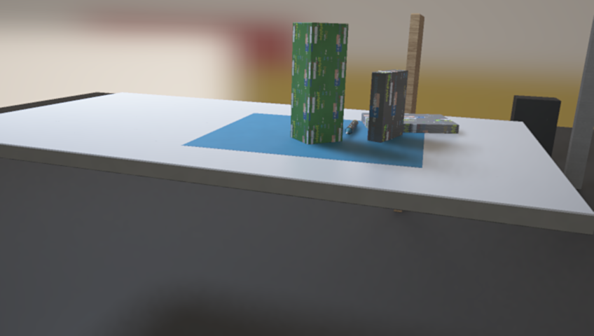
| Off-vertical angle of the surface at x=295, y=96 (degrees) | 0 |
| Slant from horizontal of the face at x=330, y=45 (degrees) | 90 |
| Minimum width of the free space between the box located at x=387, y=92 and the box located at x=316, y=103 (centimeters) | 5.4 |
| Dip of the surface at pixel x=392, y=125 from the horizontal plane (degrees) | 90 |
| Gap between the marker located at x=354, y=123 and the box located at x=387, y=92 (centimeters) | 4.7 |
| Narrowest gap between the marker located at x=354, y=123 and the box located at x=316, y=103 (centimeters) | 2.7 |
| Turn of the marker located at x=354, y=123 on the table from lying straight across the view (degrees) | 75 |
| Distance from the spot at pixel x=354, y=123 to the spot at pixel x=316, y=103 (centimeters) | 18.9 |
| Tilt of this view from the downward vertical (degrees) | 74 |
